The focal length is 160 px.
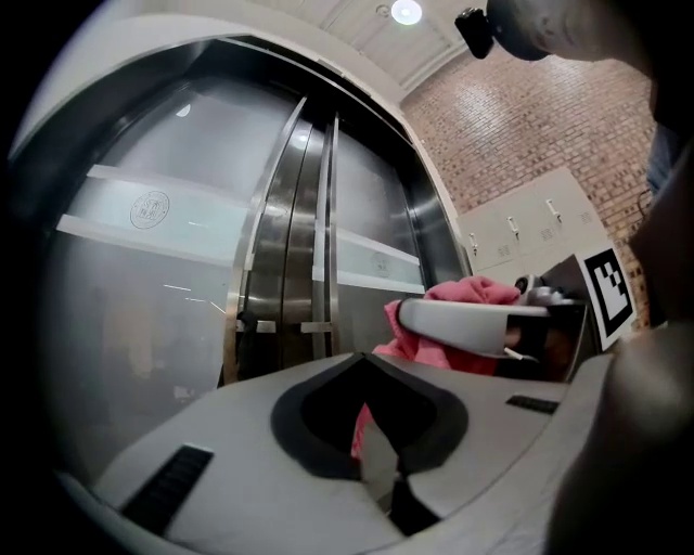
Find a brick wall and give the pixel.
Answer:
(521, 119)

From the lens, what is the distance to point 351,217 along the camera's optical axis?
747mm

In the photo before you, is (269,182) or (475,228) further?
(475,228)

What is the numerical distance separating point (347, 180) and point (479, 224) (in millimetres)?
927

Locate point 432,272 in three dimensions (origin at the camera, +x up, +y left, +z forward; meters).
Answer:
(0.015, -0.516, 1.008)

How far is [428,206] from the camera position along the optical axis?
1.079 m

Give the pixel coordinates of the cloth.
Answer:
[473,289]

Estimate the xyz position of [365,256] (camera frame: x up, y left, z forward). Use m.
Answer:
(0.084, -0.057, 0.728)

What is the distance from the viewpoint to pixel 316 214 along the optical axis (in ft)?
1.935

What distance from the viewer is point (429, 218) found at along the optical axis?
41.89 inches

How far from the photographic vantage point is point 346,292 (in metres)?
0.606

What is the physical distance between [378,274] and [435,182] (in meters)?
1.051

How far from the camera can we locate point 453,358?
0.104 m

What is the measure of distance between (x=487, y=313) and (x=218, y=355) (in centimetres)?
49.2

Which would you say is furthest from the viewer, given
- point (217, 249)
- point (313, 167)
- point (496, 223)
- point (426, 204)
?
point (426, 204)

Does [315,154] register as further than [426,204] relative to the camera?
No

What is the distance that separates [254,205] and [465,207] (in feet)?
5.847

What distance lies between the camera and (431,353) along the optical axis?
10.8 cm

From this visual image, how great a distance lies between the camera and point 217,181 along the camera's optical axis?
0.392 meters
